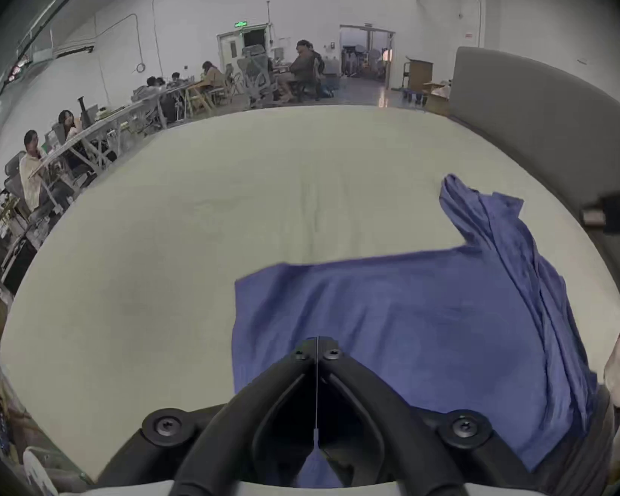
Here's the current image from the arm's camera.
Seen from the camera, the surface at (220, 87) lies at a depth of 3756 mm.
Between the surface at (218, 124) and the surface at (141, 199), the one that lies farther from the camera is the surface at (218, 124).
Between the surface at (185, 179) and the surface at (322, 221), the one lying at greater depth is the surface at (185, 179).
The estimated depth of the surface at (196, 135) from the camera is 788 mm.
In camera coordinates, the surface at (431, 284) has a depth of 257 mm.
